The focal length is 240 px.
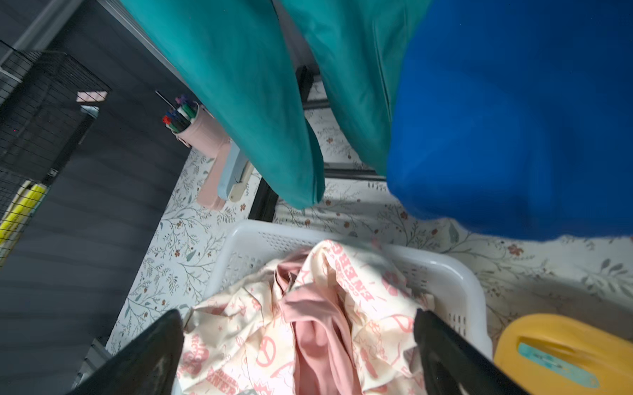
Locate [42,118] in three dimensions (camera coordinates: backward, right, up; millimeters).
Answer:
(-416, -523, 141)

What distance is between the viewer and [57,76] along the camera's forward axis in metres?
0.458

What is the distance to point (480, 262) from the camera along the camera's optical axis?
1.113 feet

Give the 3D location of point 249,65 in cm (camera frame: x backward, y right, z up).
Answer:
(-13.1, -3.9, 7.0)

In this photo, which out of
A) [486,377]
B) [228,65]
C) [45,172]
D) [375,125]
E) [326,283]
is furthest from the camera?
[45,172]

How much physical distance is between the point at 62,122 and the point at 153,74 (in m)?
0.309

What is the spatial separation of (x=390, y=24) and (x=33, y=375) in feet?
2.881

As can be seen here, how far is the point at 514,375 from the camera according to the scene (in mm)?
289

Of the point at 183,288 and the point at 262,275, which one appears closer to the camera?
the point at 262,275

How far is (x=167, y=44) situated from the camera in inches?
4.44

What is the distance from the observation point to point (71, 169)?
0.506m

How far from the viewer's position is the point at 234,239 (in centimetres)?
38.4

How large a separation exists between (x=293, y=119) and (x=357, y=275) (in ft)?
0.525

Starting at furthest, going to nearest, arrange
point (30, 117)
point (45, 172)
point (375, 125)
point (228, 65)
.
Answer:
point (30, 117), point (45, 172), point (375, 125), point (228, 65)

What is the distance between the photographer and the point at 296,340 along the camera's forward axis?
28.7 centimetres

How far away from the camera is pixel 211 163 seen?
0.650 metres

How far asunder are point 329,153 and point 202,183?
1.212 feet

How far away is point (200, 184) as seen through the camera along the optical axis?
636 mm

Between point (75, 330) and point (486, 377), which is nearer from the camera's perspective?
point (486, 377)

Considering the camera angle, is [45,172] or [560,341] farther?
[45,172]

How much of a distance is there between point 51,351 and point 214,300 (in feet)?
1.658

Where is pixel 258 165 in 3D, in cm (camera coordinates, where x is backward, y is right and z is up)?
(-17.7, -4.4, 2.3)

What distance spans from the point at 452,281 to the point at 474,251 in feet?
0.387
